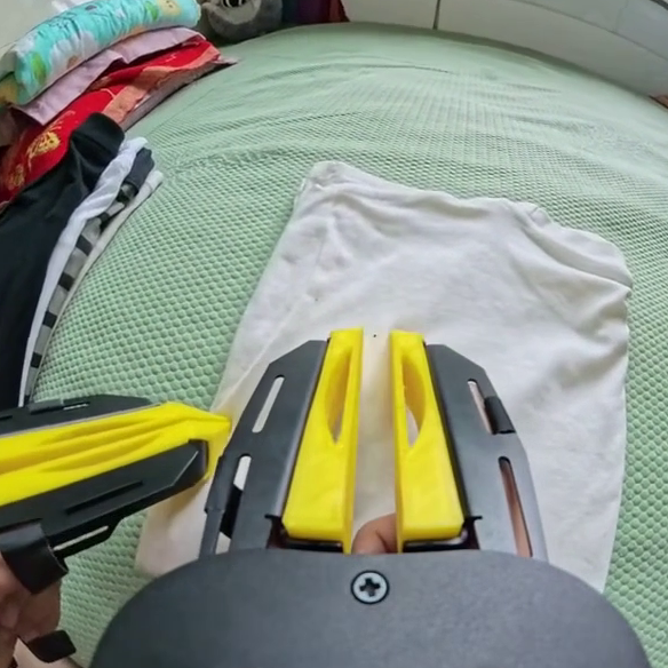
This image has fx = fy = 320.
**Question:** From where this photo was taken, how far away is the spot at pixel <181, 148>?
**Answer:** About 38.9 cm.

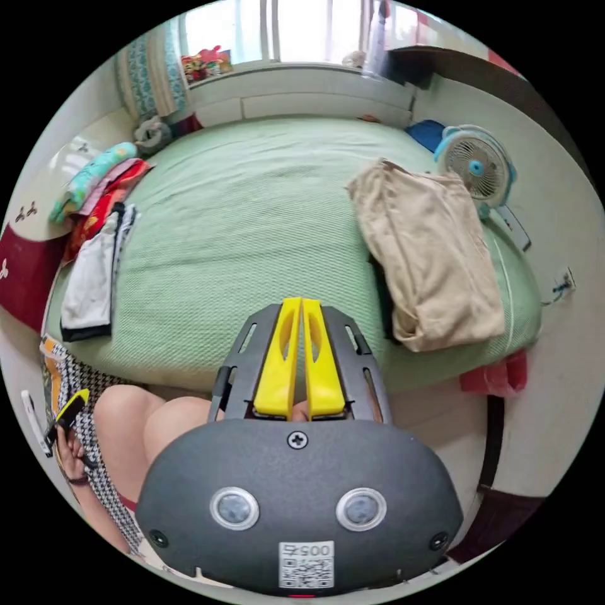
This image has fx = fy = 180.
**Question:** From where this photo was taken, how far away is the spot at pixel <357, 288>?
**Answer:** About 29.3 cm.

